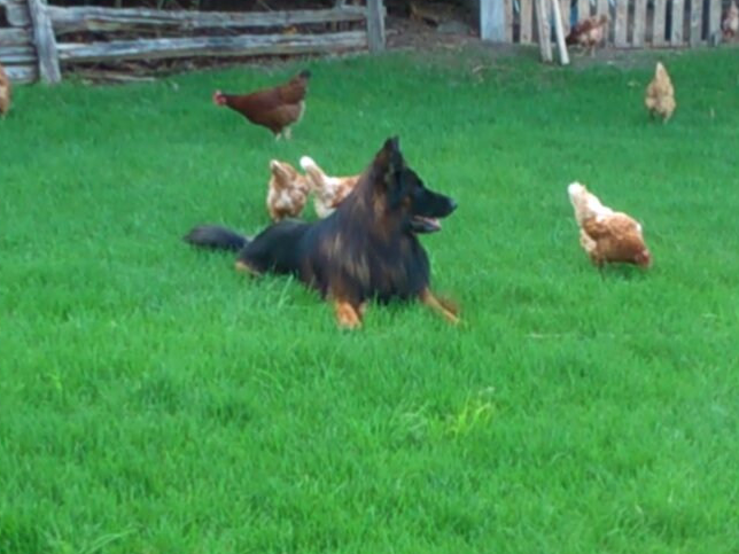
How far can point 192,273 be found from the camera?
8.26m

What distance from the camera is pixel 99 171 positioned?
11208 millimetres

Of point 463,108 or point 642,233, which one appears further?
point 463,108

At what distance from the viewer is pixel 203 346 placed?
22.6 ft

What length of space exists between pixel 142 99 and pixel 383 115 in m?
2.37

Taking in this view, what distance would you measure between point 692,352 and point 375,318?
1.54 m

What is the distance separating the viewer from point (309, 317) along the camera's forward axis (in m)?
7.39

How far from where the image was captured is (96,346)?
6907 mm

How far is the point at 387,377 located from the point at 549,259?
2.36 m

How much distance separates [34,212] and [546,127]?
497 centimetres

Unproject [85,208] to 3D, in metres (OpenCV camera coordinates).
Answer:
(-1.90, -0.46, 10.09)

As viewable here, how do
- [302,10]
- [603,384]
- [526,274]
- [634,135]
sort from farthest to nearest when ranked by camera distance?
[302,10], [634,135], [526,274], [603,384]

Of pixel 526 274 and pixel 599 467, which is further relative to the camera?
pixel 526 274

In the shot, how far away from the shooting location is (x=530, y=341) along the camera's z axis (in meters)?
7.01

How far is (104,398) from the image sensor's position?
6.32m

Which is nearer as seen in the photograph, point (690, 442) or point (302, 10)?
point (690, 442)

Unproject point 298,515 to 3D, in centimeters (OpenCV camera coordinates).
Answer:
(-25, 83, 524)

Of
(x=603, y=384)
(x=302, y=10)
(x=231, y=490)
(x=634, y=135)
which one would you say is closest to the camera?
(x=231, y=490)

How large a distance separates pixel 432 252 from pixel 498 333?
1642mm

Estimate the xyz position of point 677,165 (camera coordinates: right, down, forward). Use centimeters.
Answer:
(237, -86, 1145)

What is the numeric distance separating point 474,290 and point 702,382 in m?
1.69

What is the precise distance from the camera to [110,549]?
499cm

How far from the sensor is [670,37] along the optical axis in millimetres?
17692
